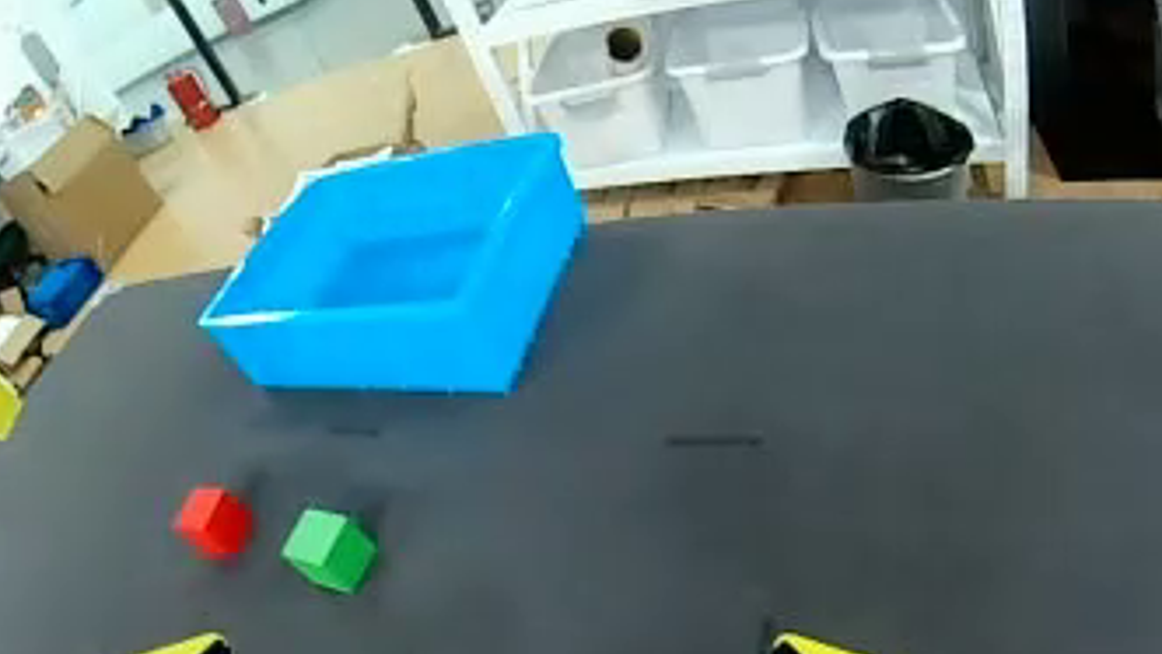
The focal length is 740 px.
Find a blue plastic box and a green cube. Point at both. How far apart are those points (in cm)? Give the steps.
Blue plastic box: pixel (407, 274), depth ≈ 54.4 cm
Green cube: pixel (330, 543), depth ≈ 35.2 cm
Gap across the image ≈ 16.2 cm
Depth gap = 54.4 - 35.2 = 19.2 cm
Distance = sqrt(gap across the image^2 + depth gap^2) = sqrt(16.2^2 + 19.2^2) = 25.1 cm
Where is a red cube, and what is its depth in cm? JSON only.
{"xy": [211, 519], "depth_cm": 40.2}
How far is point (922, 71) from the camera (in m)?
1.206
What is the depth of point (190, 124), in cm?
406.2
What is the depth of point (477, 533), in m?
0.359
